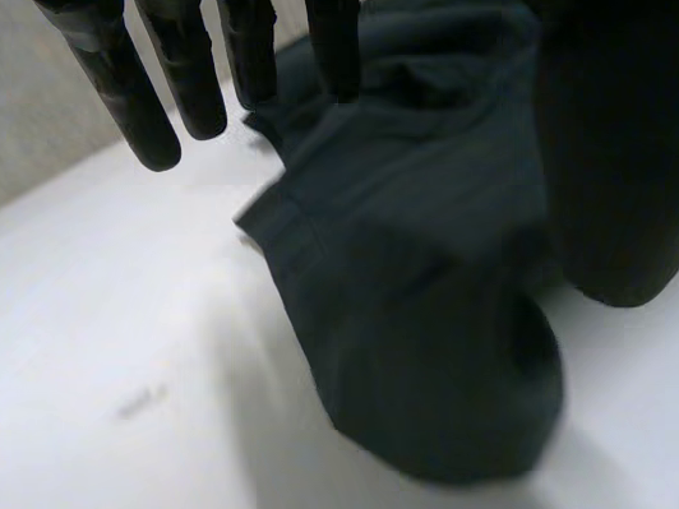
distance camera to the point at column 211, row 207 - 0.400 m
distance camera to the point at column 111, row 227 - 0.452 m
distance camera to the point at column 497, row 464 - 0.151 m
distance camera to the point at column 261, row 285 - 0.283 m
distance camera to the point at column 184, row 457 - 0.203 m
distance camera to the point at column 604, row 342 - 0.173 m
